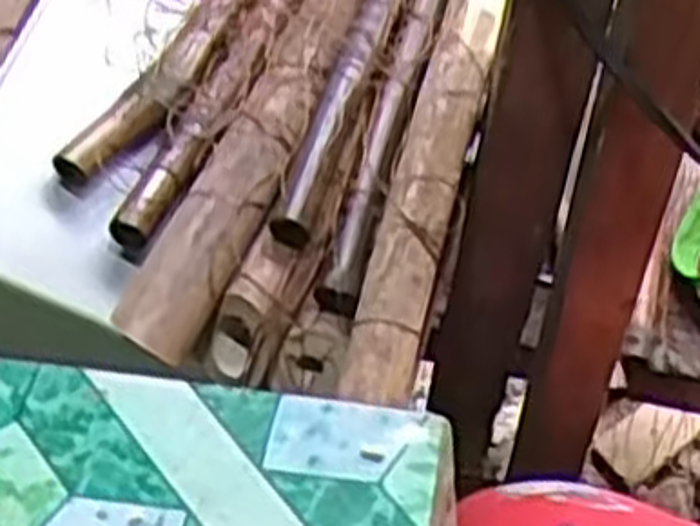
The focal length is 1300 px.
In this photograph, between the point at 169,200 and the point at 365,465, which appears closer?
the point at 365,465

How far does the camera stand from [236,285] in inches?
21.25

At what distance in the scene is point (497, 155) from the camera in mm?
638

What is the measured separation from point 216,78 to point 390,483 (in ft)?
0.892

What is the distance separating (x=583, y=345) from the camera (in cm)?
70.0

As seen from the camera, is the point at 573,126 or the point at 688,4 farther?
the point at 573,126

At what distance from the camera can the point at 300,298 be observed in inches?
21.45

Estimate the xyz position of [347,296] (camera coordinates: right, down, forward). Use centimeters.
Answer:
(-0.1, 1.4, 54.0)

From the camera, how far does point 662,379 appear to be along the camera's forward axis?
0.781 m

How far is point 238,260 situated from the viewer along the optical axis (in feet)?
1.747

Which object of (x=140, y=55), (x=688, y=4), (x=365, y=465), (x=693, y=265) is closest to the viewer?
(x=365, y=465)

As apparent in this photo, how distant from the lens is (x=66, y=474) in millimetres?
394

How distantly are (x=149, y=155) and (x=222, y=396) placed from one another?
0.638 ft

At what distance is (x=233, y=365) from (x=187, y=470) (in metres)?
0.158

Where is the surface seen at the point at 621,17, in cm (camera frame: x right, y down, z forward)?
(11.4, -10.3, 53.4)

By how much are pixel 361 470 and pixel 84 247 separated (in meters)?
0.220

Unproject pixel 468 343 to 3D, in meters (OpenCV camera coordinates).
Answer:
(0.069, 0.047, 0.750)

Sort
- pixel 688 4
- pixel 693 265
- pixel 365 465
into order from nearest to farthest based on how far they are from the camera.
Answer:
pixel 365 465 < pixel 688 4 < pixel 693 265

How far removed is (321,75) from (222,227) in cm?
10.3

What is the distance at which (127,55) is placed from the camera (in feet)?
1.921

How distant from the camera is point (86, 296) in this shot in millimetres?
547

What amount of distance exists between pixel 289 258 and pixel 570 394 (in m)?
0.266
